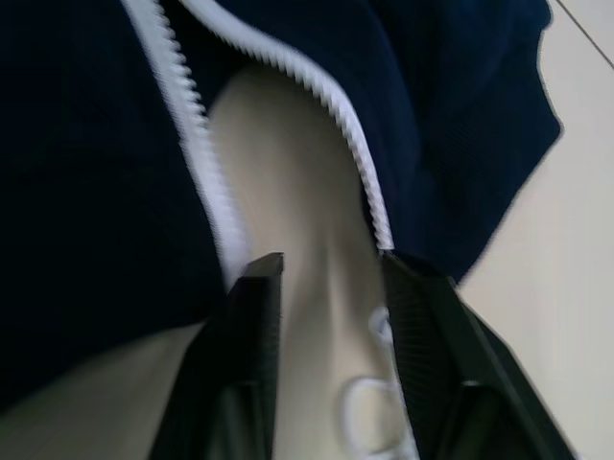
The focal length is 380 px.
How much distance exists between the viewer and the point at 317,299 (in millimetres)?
119

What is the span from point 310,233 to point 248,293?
0.180 feet

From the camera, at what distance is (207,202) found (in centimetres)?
9.7

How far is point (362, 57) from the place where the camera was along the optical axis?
0.360 feet

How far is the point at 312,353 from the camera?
11.4 centimetres

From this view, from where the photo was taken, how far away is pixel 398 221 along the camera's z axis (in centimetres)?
11.8

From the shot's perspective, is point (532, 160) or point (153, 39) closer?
point (153, 39)

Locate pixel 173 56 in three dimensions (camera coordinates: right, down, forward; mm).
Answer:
(-34, -46, 99)

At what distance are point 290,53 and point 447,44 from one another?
6.6cm

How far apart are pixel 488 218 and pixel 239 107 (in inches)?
3.84

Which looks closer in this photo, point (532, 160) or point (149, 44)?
point (149, 44)

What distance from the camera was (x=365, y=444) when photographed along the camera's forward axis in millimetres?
109

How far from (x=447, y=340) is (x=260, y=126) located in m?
0.088

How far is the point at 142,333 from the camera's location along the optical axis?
0.086 meters

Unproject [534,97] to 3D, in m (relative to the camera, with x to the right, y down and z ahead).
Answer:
(0.100, -0.057, 0.163)

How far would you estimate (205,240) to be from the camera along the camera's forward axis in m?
0.094

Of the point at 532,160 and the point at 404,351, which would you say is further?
the point at 532,160

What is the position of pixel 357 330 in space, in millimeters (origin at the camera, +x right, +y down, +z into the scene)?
(17, 32, 121)

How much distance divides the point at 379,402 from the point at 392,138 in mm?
81

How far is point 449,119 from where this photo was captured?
13.8 cm

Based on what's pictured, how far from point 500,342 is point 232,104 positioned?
0.325 ft
